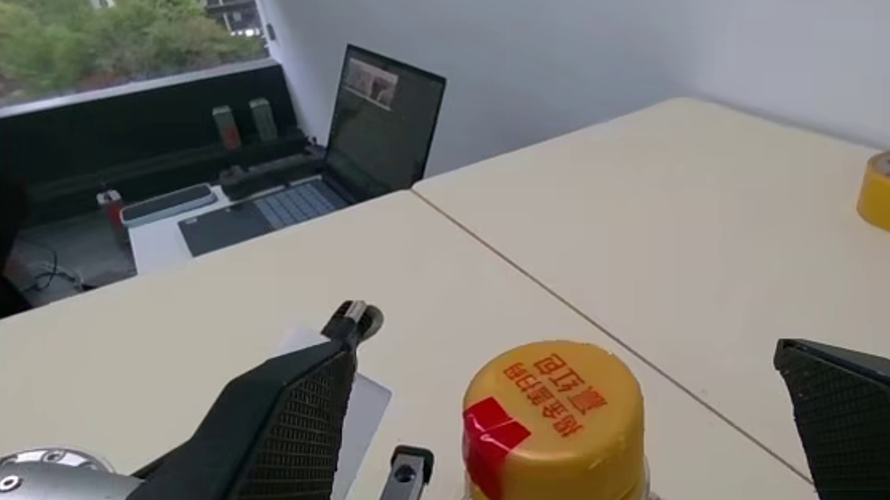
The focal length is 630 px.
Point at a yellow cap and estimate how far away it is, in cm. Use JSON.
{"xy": [553, 411], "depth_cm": 8.9}
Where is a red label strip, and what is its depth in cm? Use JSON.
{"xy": [494, 432], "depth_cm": 8.7}
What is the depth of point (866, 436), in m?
0.080
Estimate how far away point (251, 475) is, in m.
0.065
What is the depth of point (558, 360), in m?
0.096
